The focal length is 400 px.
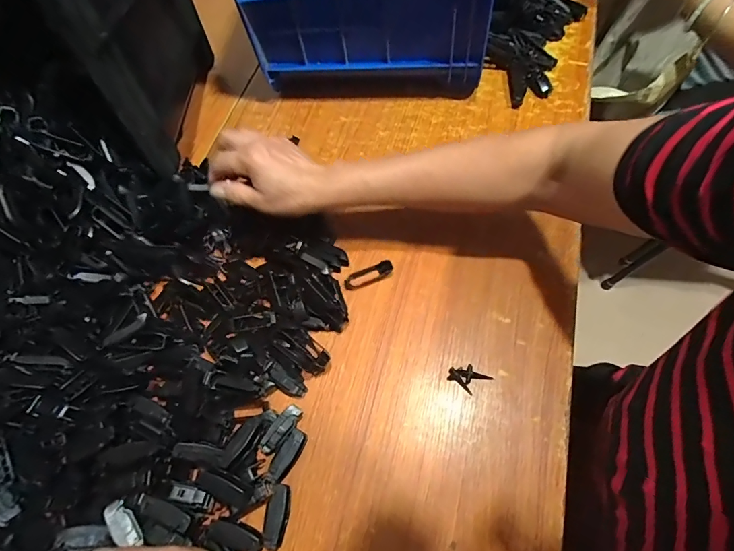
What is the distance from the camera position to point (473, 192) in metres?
0.378

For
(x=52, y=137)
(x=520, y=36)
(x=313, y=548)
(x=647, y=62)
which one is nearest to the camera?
(x=313, y=548)

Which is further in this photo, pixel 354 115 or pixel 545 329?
pixel 354 115

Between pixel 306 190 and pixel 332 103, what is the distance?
257 mm

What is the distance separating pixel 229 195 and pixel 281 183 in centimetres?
5.9

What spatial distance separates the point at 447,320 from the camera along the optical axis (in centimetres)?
43.0

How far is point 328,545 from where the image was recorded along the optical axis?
34.8cm

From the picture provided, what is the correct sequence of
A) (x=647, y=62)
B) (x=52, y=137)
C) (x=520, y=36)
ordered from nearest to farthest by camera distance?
(x=52, y=137) → (x=520, y=36) → (x=647, y=62)

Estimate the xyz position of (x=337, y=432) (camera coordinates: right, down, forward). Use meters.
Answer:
(-0.028, 0.152, 0.391)

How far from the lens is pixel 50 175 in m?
0.431

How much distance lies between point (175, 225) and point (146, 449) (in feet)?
0.784

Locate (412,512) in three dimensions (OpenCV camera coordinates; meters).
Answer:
(0.040, 0.208, 0.352)

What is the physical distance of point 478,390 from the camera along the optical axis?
393mm

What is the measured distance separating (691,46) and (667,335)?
636 millimetres

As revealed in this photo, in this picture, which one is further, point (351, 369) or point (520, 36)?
point (520, 36)

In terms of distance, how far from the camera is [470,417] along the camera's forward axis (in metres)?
0.383

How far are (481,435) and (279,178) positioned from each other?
0.312 meters

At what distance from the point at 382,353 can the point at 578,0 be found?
2.044 feet

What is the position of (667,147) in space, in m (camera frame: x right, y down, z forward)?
(0.187, -0.079, 0.249)

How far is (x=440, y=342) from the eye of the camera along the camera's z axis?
0.421 m

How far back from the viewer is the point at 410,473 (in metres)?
0.366

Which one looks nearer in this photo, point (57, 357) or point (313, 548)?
point (313, 548)

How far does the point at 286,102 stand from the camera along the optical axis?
600mm
